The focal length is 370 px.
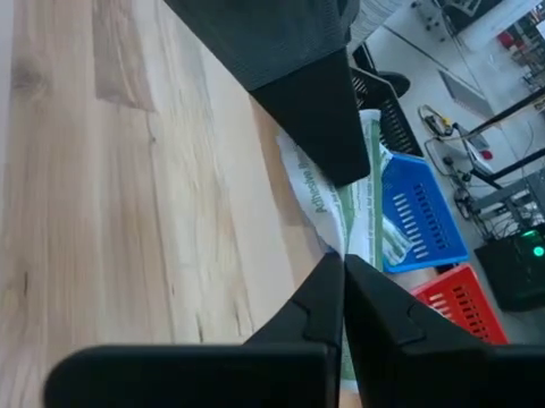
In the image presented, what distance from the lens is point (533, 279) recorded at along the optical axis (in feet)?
7.52

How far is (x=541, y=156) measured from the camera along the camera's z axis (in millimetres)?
2912

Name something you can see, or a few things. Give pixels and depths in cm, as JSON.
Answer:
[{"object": "narrow pale-green strip", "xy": [340, 204], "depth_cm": 11.2}]

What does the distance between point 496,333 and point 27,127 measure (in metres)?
0.40

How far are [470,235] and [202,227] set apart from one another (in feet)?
9.54

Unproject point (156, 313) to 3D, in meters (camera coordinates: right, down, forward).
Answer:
(-0.064, 0.061, 0.212)

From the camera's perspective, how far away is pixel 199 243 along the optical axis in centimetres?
25.0

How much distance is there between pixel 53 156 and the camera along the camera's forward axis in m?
0.22

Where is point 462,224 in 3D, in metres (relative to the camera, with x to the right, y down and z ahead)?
(1.459, 0.161, 2.686)

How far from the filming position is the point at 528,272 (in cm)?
232.3

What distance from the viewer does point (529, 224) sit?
2562 millimetres

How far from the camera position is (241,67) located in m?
0.10

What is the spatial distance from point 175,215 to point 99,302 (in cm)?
7.1

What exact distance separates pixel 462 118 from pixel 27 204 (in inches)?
165.69

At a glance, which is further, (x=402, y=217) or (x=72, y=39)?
(x=402, y=217)

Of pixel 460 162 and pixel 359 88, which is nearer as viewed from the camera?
pixel 359 88

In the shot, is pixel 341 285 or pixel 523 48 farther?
pixel 523 48

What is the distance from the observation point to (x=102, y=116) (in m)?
0.25
